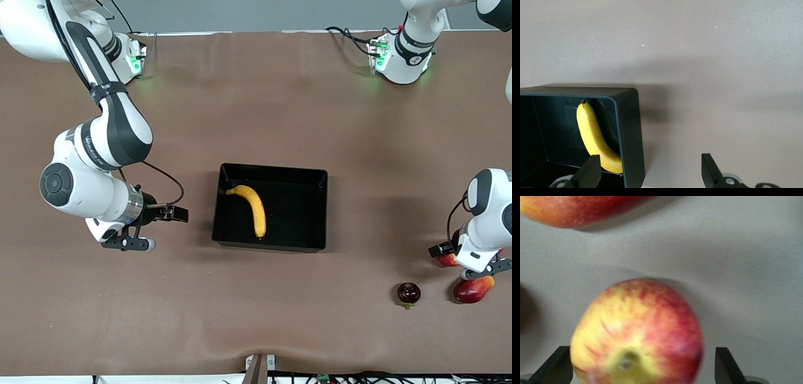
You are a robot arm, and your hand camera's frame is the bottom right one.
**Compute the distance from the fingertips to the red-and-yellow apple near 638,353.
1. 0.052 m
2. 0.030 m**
1

